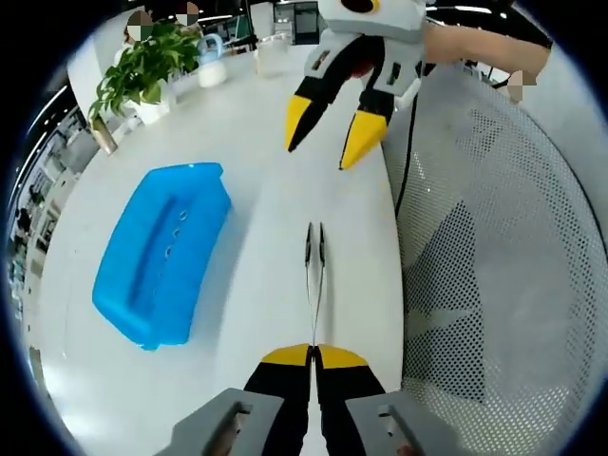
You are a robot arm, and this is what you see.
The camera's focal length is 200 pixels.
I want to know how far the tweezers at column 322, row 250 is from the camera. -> Around 17.9 centimeters.
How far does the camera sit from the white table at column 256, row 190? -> 21.5 centimeters or so.
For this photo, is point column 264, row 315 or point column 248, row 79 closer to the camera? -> Point column 264, row 315 is closest.
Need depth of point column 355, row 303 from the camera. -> I'd estimate 16.0 centimeters.
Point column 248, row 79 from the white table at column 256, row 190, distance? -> approx 52.3 centimeters
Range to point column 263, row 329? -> 15.1 centimeters from the camera.
